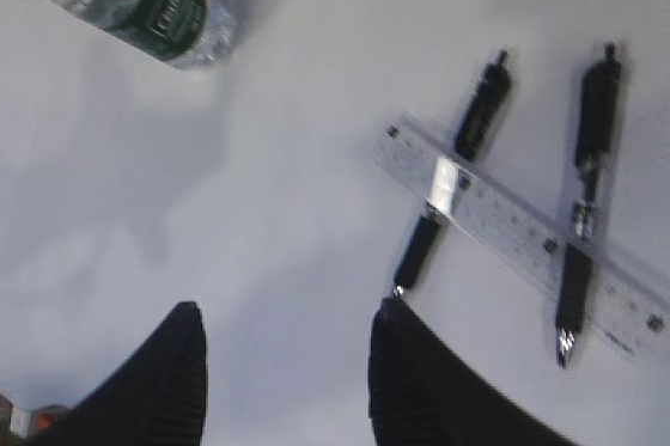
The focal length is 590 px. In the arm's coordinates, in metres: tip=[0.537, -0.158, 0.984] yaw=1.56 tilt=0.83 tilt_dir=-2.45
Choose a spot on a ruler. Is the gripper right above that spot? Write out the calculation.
Ruler: at (626, 312)
Going straight down, the gripper lands at: (517, 303)
Error right in the image ≈ 0.047 m
Error up in the image ≈ -0.003 m
Image right, in the arm's axes = (cos(yaw), sin(yaw)) = (cos(1.56), sin(1.56)) = (0.011, 1.000)
Image up, in the arm's axes = (-sin(yaw), cos(yaw)) = (-1.000, 0.011)
Move = error right · image right + error up · image up = 0.047 · (0.011, 1.000) + (-0.003) · (-1.000, 0.011) = (0.004, 0.047) m
Goal = tip + move = (0.537, -0.158) + (0.004, 0.047) = (0.541, -0.111) m
Distance to move = √(0.004² + 0.047²) = 0.047 m
Lined up (within 0.02 m)? 0.047 ≥ 0.02, so no
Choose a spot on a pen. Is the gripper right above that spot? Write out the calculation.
Pen: at (602, 78)
Going straight down, the gripper lands at: (517, 303)
Error right in the image ≈ 0.046 m
Error up in the image ≈ 0.103 m
Image right, in the arm's axes = (cos(yaw), sin(yaw)) = (cos(1.56), sin(1.56)) = (0.011, 1.000)
Image up, in the arm's axes = (-sin(yaw), cos(yaw)) = (-1.000, 0.011)
Move = error right · image right + error up · image up = 0.046 · (0.011, 1.000) + 0.103 · (-1.000, 0.011) = (-0.102, 0.047) m
Goal = tip + move = (0.537, -0.158) + (-0.102, 0.047) = (0.435, -0.111) m
Distance to move = √((-0.102)² + 0.047²) = 0.112 m
Lined up (within 0.02 m)? 0.112 ≥ 0.02, so no
